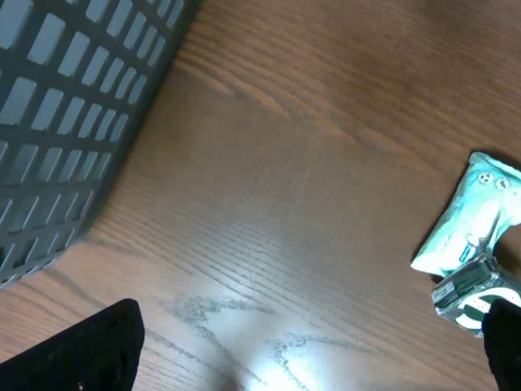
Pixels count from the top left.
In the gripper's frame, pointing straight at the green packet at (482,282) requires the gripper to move down.
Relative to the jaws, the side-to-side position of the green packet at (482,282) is 5.6 in to the right.
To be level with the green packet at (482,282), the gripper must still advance 6.2 in.
